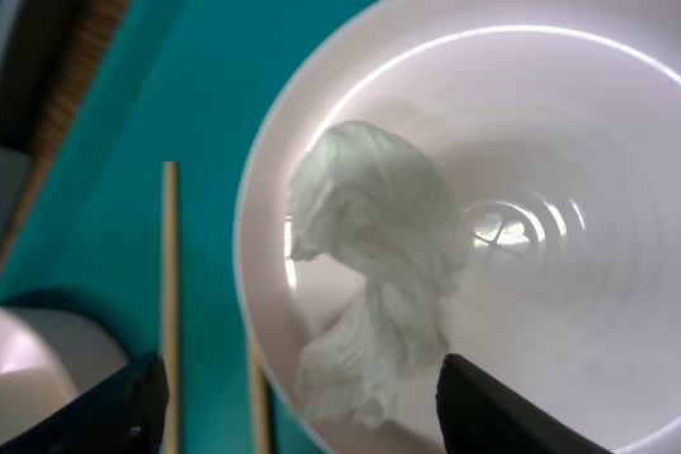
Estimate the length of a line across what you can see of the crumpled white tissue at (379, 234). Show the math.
Actual size ≈ 11.2 cm
Opposite edges: (375, 126), (388, 417)
Apparent size = √((388 - 375)² + (417 - 126)²) = 291 px
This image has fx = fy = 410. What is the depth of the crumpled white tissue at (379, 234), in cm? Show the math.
Depth = focal length × actual size / apparent size = 410 × 11.2 / 291 = 15.8 cm
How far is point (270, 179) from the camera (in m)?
0.163
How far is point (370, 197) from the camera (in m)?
0.155
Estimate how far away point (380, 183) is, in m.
0.156
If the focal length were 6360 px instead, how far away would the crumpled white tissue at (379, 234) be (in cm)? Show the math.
Depth = focal length × actual size / apparent size = 6360 × 11.2 / 291 = 244.8 cm
